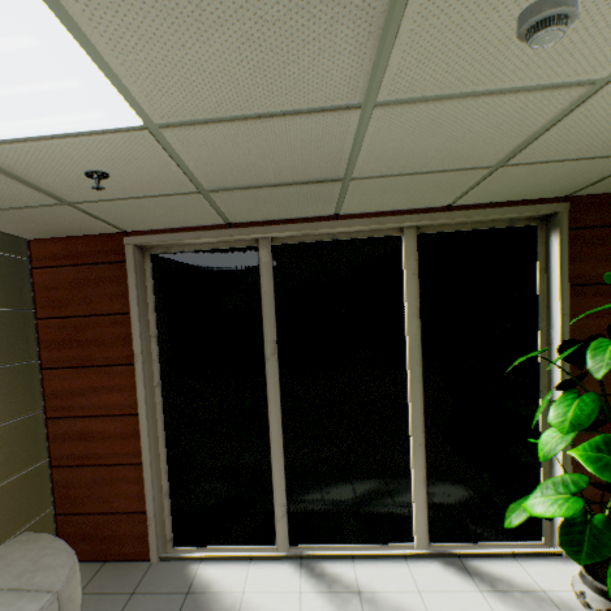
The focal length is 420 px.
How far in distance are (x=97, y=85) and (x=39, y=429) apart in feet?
11.5

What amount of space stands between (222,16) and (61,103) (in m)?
0.83

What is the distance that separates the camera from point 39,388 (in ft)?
12.7

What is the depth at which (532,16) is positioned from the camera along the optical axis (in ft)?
4.81

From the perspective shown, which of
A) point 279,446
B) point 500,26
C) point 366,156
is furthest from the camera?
point 279,446

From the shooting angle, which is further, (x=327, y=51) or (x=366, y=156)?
(x=366, y=156)

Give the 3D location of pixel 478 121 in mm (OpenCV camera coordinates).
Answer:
(854, -903, 2287)

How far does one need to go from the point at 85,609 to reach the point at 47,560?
0.71 meters

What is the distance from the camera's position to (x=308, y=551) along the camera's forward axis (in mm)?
3916

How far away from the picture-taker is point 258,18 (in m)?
1.39

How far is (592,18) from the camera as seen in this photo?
5.18 feet

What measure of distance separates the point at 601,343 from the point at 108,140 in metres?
3.25

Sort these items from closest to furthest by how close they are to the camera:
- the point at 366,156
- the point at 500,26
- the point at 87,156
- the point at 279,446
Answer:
the point at 500,26 → the point at 87,156 → the point at 366,156 → the point at 279,446

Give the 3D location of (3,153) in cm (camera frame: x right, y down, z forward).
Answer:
(-155, -77, 210)

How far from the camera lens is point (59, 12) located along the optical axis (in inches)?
50.4

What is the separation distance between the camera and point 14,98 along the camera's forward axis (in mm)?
1651

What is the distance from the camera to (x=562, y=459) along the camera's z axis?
3.91 meters

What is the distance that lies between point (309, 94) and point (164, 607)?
385 cm

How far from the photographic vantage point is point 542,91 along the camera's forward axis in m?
2.04

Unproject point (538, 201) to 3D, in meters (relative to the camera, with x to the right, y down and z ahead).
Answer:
(2.04, -0.89, 4.01)

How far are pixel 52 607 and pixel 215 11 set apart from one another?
11.3 ft

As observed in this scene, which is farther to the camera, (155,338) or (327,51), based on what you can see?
(155,338)

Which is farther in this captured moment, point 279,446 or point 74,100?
point 279,446
